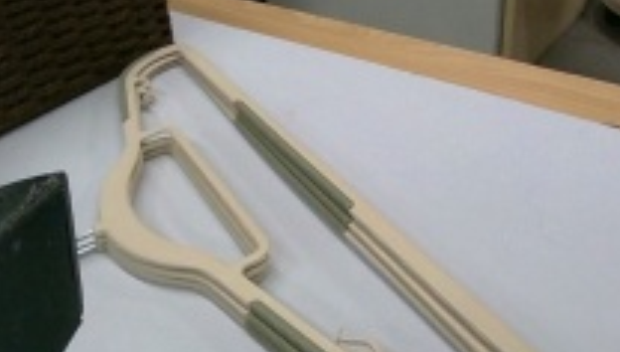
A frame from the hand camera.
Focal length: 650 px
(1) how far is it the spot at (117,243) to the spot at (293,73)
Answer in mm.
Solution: roughly 224 millimeters
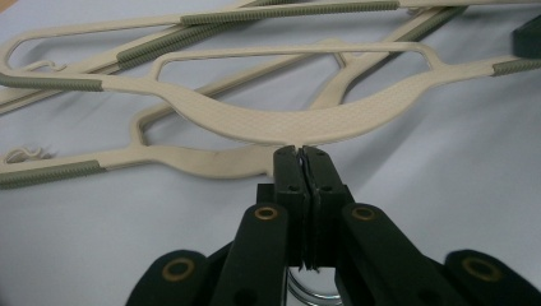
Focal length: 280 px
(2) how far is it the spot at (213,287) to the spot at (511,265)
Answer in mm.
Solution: roughly 167 millimeters
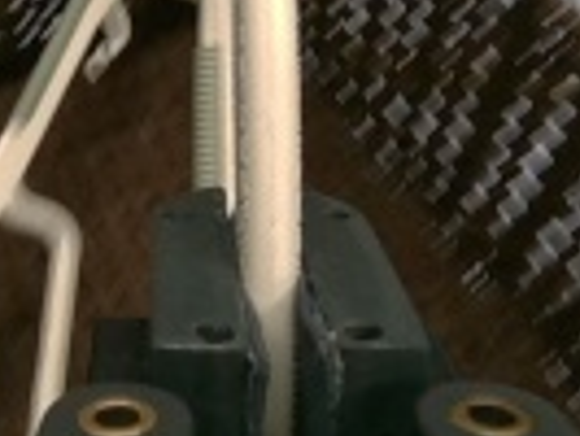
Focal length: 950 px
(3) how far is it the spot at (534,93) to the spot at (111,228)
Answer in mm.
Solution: roughly 144 millimeters
